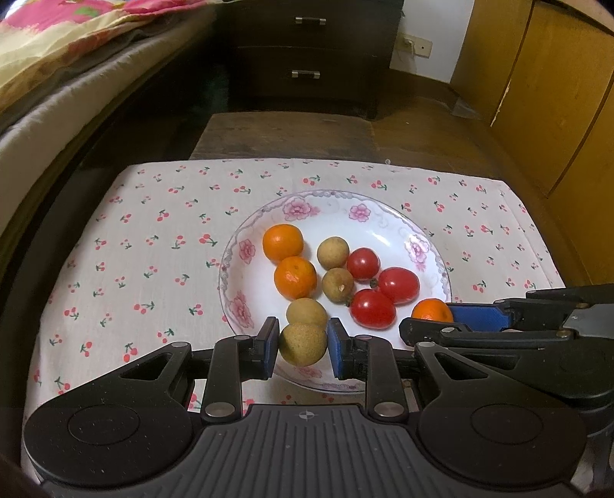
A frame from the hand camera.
The spot at pixel [492, 135] farther than the spot at pixel [134, 184] by? (in millimetres)
Roughly 557 millimetres farther from the camera.
What distance is there between the spot at pixel [419, 374] and the spot at pixel [287, 378]? (in millimetres)
About 97 millimetres.
distance camera the spot at pixel [246, 131]
(in millimetres)
Maybe 407 millimetres.
Which is the more faraway one, the spot at pixel [287, 378] or the spot at pixel [394, 56]?
The spot at pixel [394, 56], I'd say.
I want to know how far the spot at pixel [81, 144] is from the camera. (in millimetres)
It's 256 millimetres away.
What's the distance to the spot at pixel [419, 374] from the camera position? (in millimetres)
89 millimetres.
How far apart, point to point, are the spot at pixel [134, 184] and the spot at pixel [81, 144]? (in millimetres)
Straight line: 97 millimetres.
